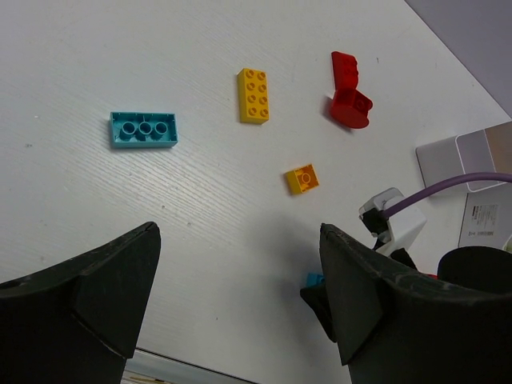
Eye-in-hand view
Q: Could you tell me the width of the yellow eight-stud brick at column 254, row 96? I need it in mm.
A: About 37 mm, judging by the image.
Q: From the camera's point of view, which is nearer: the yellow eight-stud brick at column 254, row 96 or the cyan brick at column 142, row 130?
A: Closer: the cyan brick
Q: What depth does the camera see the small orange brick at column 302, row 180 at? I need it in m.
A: It's 0.402 m away.
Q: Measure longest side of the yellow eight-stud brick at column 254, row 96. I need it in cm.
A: Around 6.8 cm long.
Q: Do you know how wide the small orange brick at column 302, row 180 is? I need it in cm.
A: Approximately 3.9 cm.
